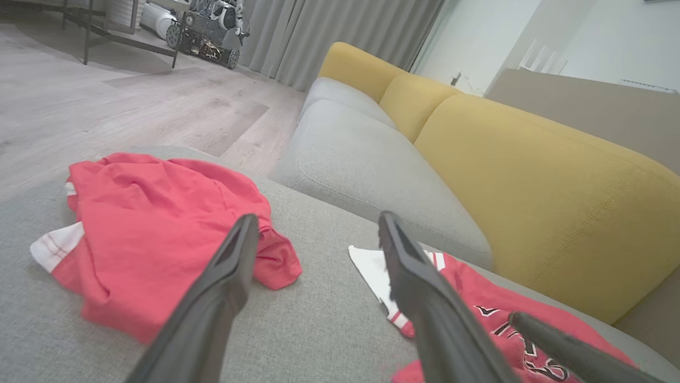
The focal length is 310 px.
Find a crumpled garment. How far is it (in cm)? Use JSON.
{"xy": [158, 239], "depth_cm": 23.2}
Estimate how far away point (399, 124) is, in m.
1.962
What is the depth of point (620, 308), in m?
0.701
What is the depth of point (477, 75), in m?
1.959
